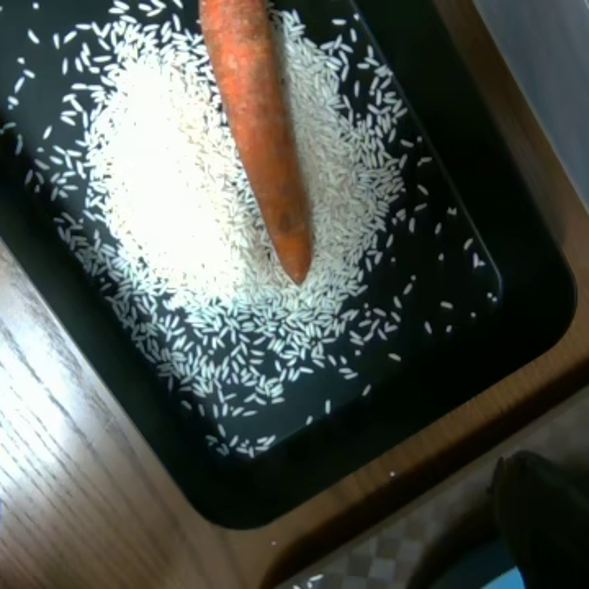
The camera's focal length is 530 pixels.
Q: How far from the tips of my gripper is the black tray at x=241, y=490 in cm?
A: 16.8
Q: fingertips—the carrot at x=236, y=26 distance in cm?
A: 17.5
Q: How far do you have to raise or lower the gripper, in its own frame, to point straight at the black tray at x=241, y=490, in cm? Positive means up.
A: -12.2
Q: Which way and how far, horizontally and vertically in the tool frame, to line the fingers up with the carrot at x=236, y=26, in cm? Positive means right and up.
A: (-0.2, 7.5)
